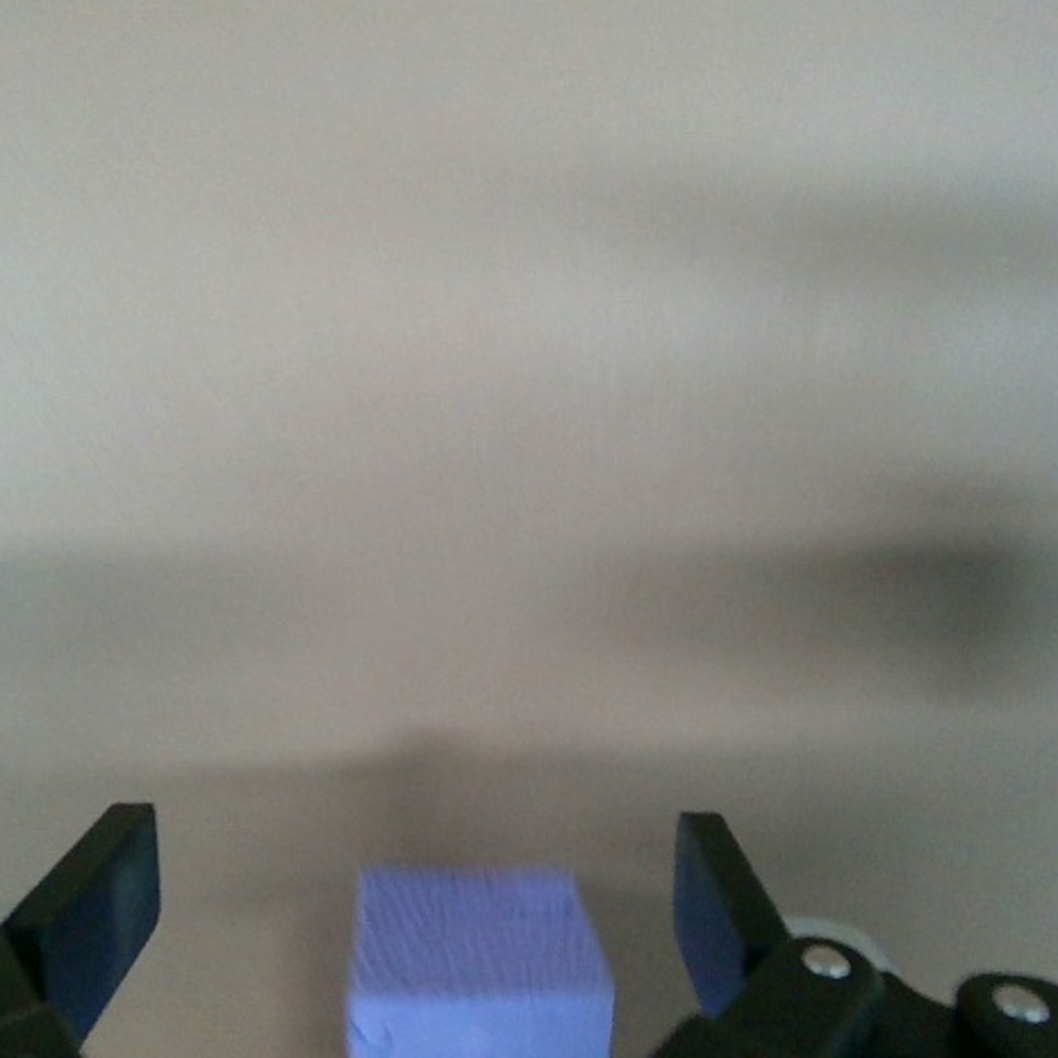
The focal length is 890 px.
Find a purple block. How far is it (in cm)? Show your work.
Pixel: (478, 961)
Opposite edges: (353, 963), (606, 963)
Size in pixels = 606 - 353 = 253 px
Actual size ≈ 5.7 cm
Depth = focal length * actual size / size in pixels = 890 * 5.7 / 253 = 20.1 cm
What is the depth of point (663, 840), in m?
0.259
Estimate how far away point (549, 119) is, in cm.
24.4
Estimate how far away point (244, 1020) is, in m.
0.252
